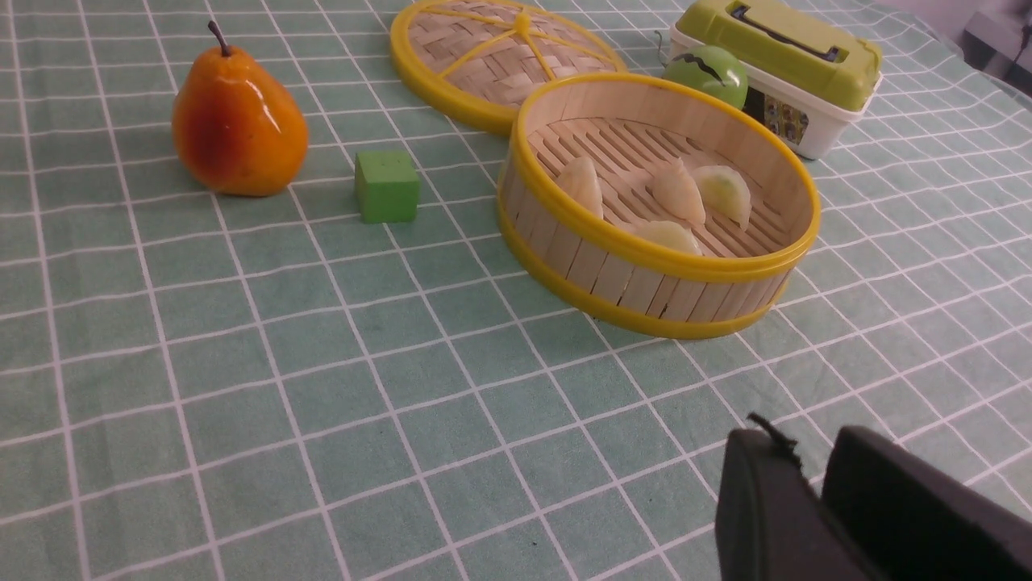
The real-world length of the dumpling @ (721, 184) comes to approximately fifty-one millimetres.
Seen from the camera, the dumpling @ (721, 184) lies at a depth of five hundred forty-two millimetres.
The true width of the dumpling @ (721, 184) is thirty-five millimetres.
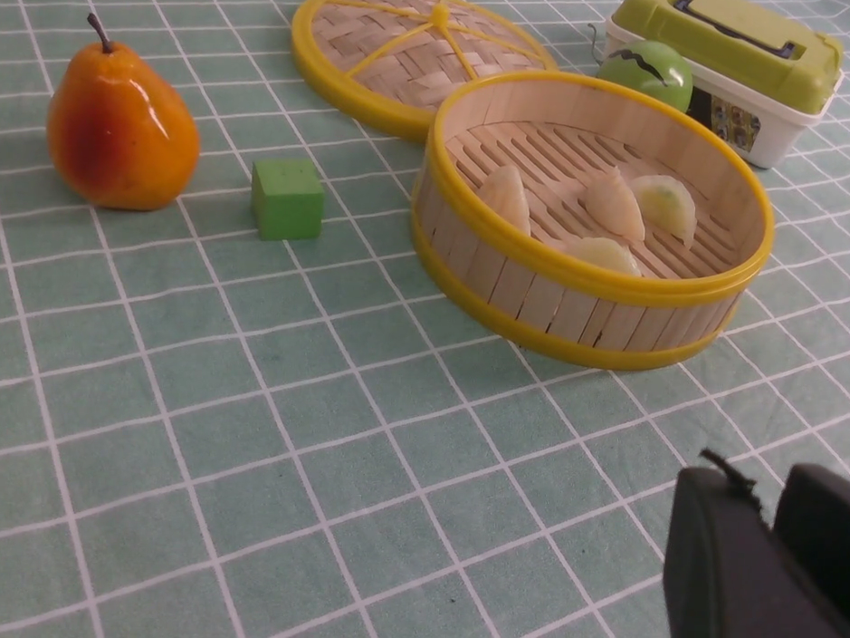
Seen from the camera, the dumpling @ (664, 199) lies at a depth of five hundred forty-one millimetres.
